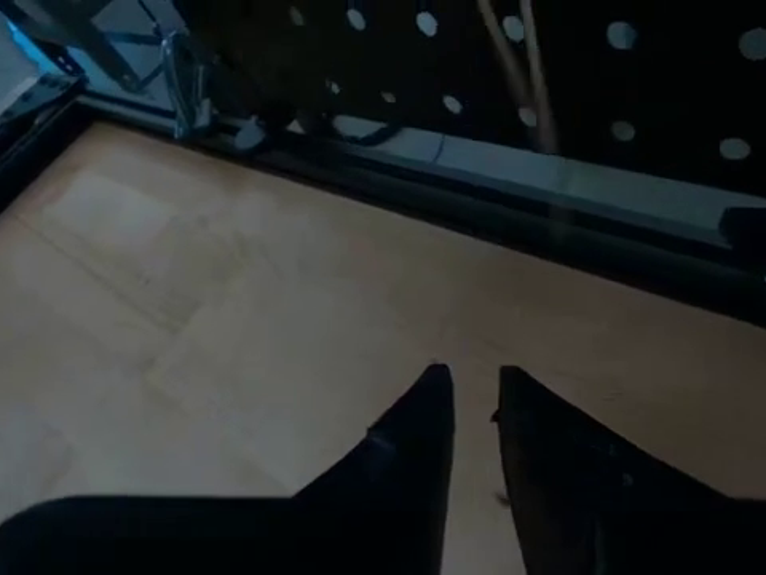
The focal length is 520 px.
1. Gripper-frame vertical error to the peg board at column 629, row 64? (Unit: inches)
Up: 2.5 inches
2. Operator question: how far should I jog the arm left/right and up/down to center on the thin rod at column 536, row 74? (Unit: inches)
Right: 0.9 inches, up: 2.4 inches
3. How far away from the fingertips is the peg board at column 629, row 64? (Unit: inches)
3.8 inches
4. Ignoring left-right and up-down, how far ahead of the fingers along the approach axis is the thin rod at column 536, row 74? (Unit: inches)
3.1 inches
